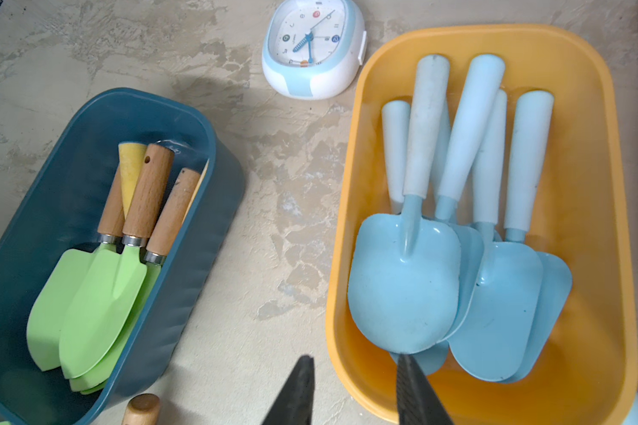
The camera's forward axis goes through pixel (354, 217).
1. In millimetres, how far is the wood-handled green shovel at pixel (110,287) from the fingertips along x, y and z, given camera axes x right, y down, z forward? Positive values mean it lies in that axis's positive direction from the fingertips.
[-222, 11, 166]
